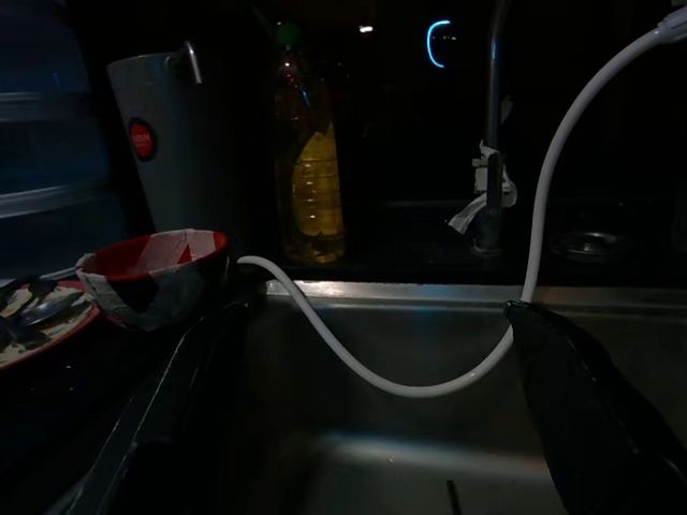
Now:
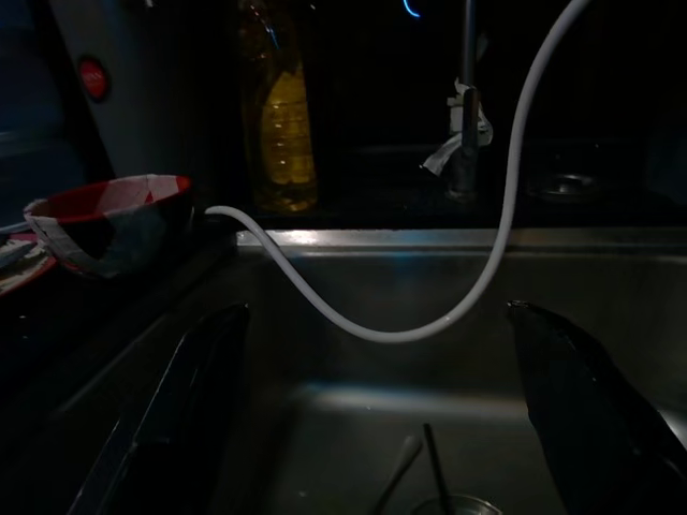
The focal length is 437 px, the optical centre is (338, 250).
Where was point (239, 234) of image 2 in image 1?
[269, 283]
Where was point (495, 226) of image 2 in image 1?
[519, 285]
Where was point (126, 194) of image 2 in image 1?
[165, 247]
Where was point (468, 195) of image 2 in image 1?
[493, 251]
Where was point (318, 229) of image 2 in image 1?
[345, 281]
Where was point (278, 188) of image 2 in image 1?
[308, 239]
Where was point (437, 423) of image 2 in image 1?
[461, 480]
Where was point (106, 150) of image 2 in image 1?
[148, 202]
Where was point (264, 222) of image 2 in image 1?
[293, 273]
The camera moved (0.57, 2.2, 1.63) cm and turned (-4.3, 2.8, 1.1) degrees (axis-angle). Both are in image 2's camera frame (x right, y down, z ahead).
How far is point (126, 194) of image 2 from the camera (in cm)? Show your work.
Same point in image 1: (165, 247)
Lens distortion: small
Corrected for the turn = (165, 247) rotated by (4.3, -2.8, -1.1) degrees = (139, 217)
Parallax in y = 217 - 194 = 23 px
Pixels from centre = 217 - 250 = -33 px
Depth = (focal length × move down - pixels from centre × move ahead) / parallax = (437 × 2.2 - (-33) × 1.63) / 23 = (961.4 - (-53.79)) / 23 = 1015.19 / 23 = 44.1 cm
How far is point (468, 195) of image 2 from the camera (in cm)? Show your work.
Same point in image 1: (493, 251)
Lens distortion: small
Corrected for the turn = (493, 251) rotated by (4.3, -2.8, -1.1) degrees = (469, 216)
Parallax in y = 216 - 195 = 21 px
Pixels from centre = 216 - 250 = -34 px
Depth = (focal length × move down - pixels from centre × move ahead) / parallax = (437 × 2.2 - (-34) × 1.63) / 21 = (961.4 - (-55.42)) / 21 = 1016.82 / 21 = 48.4 cm
